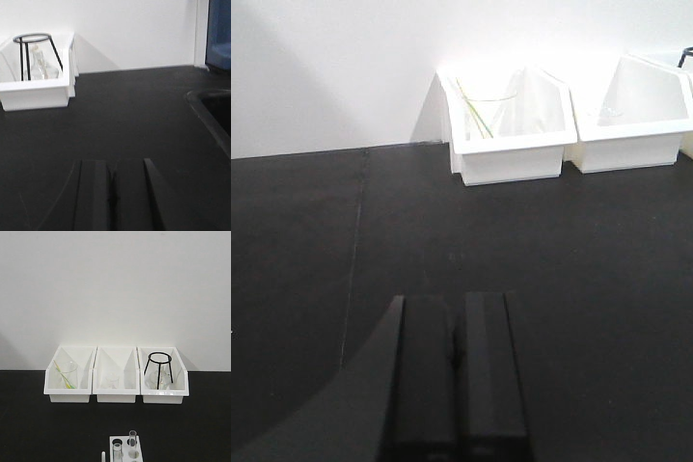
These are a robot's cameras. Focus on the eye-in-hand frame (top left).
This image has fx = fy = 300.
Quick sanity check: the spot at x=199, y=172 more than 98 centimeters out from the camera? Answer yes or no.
no
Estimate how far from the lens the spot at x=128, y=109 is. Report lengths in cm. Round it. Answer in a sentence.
The distance from the camera to the spot at x=128, y=109 comes out to 60 centimeters.
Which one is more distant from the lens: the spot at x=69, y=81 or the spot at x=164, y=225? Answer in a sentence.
Of the spot at x=69, y=81 and the spot at x=164, y=225, the one farther from the camera is the spot at x=69, y=81.
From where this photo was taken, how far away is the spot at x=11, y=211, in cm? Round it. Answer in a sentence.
Along the camera's viewing axis, the spot at x=11, y=211 is 37 centimeters out.
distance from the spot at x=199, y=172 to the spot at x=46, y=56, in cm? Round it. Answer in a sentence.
The 3D distance between the spot at x=199, y=172 and the spot at x=46, y=56 comes to 43 centimeters.
